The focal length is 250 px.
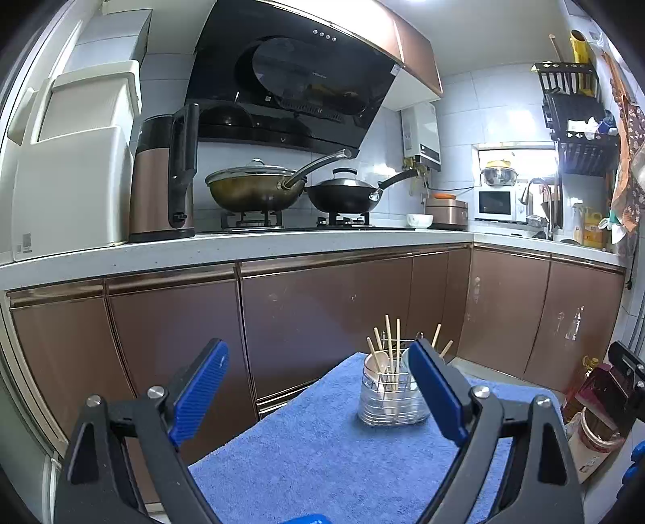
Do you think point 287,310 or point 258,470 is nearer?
point 258,470

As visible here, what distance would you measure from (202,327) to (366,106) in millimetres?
1087

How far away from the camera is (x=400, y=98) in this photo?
1.213 m

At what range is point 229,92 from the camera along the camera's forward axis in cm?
68.1

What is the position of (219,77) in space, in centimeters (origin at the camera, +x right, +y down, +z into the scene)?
(-34.6, -67.4, 61.4)

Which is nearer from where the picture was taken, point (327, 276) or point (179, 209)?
point (179, 209)

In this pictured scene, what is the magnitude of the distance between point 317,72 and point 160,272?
86.2cm

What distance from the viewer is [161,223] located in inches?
15.04

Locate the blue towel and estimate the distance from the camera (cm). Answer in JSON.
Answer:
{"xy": [323, 456], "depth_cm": 32.3}

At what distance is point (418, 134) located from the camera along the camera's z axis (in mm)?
1386

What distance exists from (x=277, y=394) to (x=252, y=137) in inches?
36.88

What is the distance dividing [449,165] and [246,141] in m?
1.521

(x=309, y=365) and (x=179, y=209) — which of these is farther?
(x=309, y=365)

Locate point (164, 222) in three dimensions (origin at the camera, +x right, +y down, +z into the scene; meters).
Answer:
(-0.283, -0.089, 0.384)

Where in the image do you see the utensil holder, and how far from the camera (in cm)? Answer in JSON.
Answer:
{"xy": [393, 397], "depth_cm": 36.6}

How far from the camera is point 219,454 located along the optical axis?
303mm

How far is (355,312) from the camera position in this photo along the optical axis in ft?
2.126

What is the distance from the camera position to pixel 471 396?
0.069 m

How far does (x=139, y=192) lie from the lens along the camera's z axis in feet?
1.193
